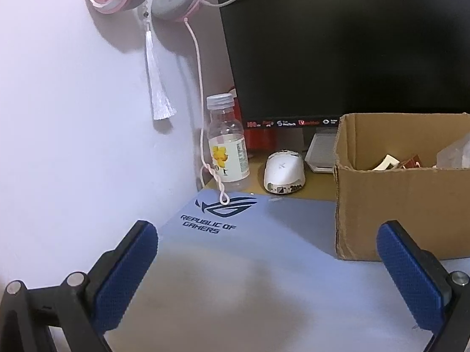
After spinning the image a full circle, would the cardboard box at (457, 213) lie left or right of centre?
Right

If I add a logo on one half, which half keeps it off the cardboard box at (457, 213), left or right?
Left

